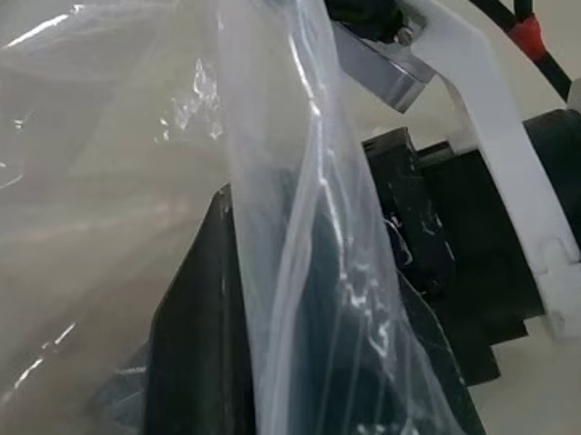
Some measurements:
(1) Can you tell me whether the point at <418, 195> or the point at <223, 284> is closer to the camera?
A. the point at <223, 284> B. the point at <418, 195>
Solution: A.
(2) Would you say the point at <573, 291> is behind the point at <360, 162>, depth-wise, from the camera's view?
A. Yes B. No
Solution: A.
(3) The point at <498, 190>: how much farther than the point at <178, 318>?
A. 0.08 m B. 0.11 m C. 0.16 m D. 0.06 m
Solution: D.
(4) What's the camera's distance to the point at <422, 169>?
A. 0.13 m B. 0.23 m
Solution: A.
